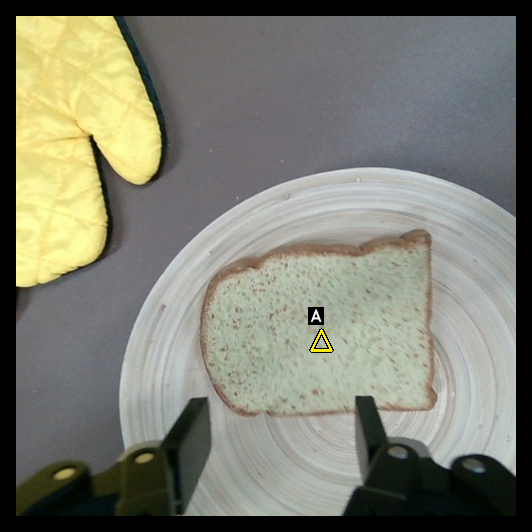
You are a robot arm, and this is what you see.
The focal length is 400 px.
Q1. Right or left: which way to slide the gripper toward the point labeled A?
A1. Right.

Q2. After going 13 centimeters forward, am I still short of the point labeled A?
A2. No.

